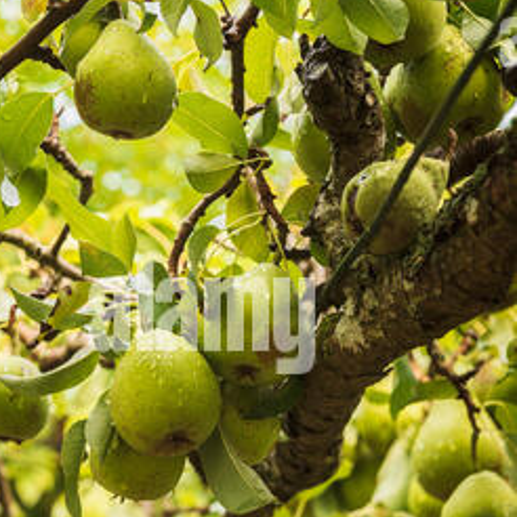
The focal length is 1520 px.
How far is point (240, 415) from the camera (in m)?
0.90
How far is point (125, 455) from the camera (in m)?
0.90
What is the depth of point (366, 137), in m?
0.93
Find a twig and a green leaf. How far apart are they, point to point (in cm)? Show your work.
Twig: pixel (194, 221), depth ≈ 99.8 cm
Green leaf: pixel (74, 467), depth ≈ 93.3 cm
Gap in the image plane ≈ 17.3 cm
Depth gap = 99.8 - 93.3 = 6.5 cm
Distance = √(gap in the image plane² + depth gap²) = √(17.3² + 6.5²) = 18.5 cm
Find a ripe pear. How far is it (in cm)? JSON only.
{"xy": [417, 9], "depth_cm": 87.7}
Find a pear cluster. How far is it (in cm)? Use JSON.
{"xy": [194, 394], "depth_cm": 85.5}
